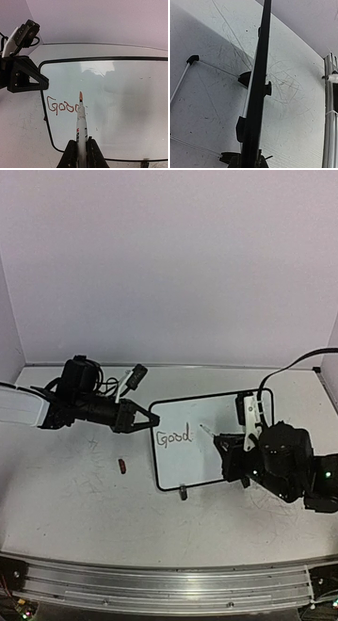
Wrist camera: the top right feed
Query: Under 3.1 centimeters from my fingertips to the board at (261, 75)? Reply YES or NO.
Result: NO
